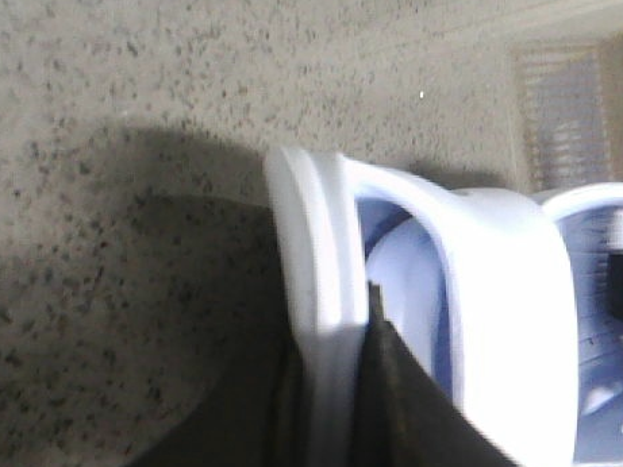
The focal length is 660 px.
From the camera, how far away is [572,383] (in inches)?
7.88

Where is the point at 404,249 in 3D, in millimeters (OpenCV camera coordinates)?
(28, 5, 194)

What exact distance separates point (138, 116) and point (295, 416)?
3.58 inches

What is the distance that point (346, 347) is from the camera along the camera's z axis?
0.114m

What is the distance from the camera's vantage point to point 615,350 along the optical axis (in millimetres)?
281

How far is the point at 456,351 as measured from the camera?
0.545 ft

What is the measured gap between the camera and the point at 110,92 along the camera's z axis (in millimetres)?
158

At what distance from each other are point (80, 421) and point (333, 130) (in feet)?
0.430

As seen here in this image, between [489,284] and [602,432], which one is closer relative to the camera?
[489,284]

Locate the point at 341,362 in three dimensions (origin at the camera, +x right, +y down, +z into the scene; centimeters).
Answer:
(0.5, 2.2, 11.3)

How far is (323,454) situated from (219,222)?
0.270 ft

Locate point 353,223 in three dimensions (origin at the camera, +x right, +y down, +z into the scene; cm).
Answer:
(0.8, -0.2, 12.3)

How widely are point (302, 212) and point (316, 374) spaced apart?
2.9 cm

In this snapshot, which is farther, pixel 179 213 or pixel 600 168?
pixel 600 168

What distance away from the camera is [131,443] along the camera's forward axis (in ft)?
0.497

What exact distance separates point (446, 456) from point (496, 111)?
328mm

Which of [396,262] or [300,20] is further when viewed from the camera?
[300,20]

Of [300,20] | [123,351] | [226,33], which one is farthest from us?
[300,20]

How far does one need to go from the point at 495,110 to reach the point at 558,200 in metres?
0.141

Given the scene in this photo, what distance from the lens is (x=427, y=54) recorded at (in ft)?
1.007

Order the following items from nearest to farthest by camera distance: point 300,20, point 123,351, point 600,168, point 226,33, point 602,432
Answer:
point 123,351
point 226,33
point 300,20
point 602,432
point 600,168

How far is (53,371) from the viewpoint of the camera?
0.455 feet

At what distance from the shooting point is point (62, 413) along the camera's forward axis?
0.139 meters
